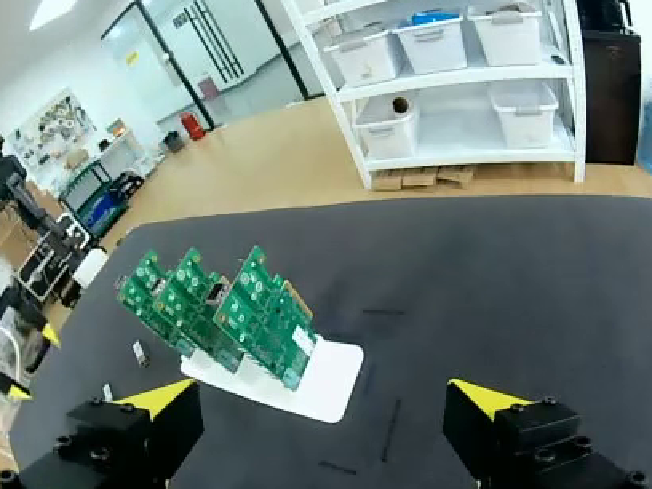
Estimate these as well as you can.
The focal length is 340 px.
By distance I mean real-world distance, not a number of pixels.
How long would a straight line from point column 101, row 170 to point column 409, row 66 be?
4.04 m.
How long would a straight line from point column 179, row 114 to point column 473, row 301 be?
5.06 m.
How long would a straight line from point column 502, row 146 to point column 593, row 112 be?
0.51 m.
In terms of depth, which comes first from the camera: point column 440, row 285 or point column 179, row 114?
Point column 440, row 285.
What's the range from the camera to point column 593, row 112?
1.09 m.
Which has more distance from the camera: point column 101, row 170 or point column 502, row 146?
Point column 101, row 170.
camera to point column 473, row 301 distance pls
0.30 m.
